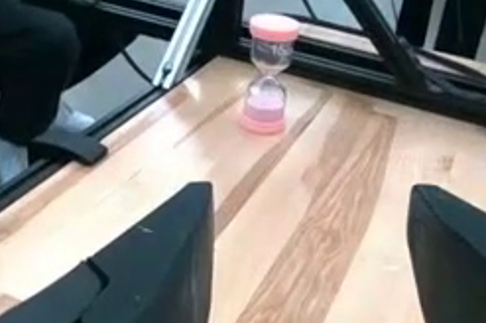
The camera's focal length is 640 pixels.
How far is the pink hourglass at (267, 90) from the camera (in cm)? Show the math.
Real span ≈ 10.8 cm
Edges: (263, 133), (275, 14)
Apparent span = sqrt((275 - 263)^2 + (133 - 14)^2) = 120 px
Depth = focal length * real span / apparent span = 640 * 10.8 / 120 = 57.6 cm
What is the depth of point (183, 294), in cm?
8.1
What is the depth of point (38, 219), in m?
0.44
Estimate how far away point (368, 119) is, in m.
0.63
